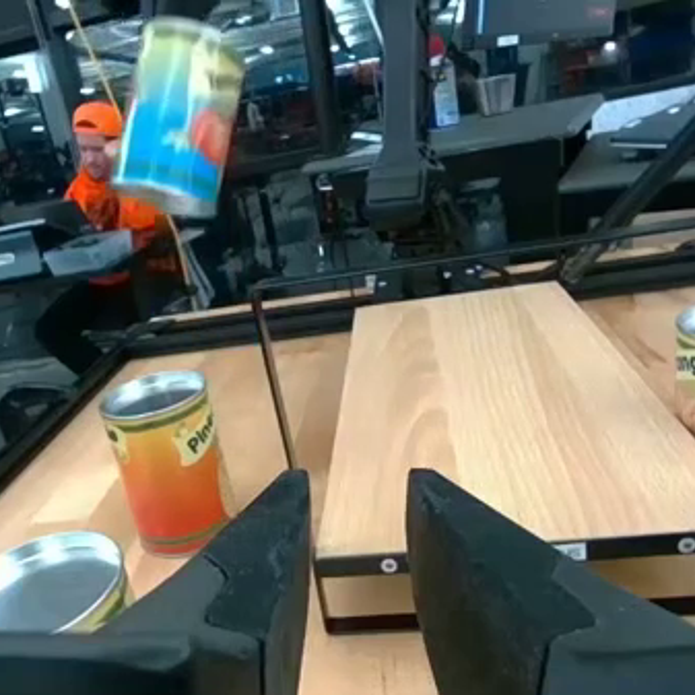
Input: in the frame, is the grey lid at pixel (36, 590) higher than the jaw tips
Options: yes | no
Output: no
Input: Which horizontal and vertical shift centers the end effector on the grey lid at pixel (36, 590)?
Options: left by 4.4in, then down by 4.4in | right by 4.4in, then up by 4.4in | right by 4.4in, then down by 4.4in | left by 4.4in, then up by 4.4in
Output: left by 4.4in, then down by 4.4in
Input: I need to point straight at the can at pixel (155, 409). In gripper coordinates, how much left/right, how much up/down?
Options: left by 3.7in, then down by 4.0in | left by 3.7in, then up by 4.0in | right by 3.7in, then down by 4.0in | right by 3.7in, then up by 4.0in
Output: left by 3.7in, then down by 4.0in
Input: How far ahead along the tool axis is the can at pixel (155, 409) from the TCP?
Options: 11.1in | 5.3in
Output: 11.1in
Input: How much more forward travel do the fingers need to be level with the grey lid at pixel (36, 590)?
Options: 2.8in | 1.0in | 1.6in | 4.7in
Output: 4.7in
